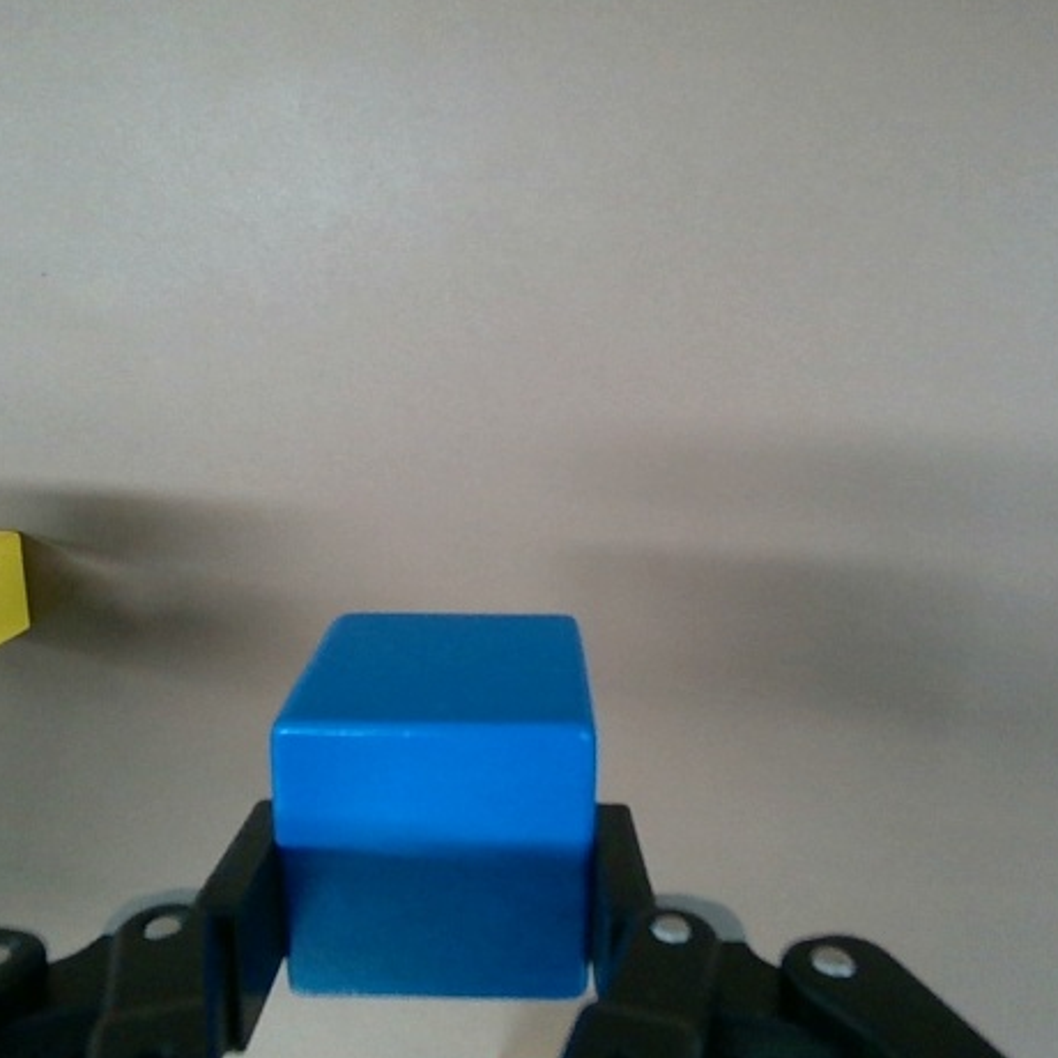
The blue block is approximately 47 mm in width.
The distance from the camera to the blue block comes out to 127 mm.
